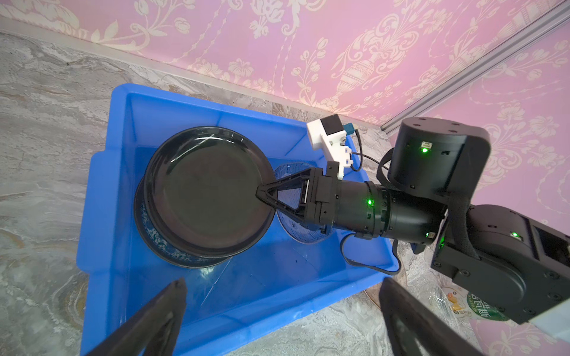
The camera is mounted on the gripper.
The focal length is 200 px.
I'd like to know which is nearer the camera: point (388, 192) or point (346, 331). Point (388, 192).
Give a pixel on a black plate, and its distance along the optical axis in cm. (203, 190), 24.5 cm
In this picture, how far from the camera is point (324, 15)? 36.1 cm.
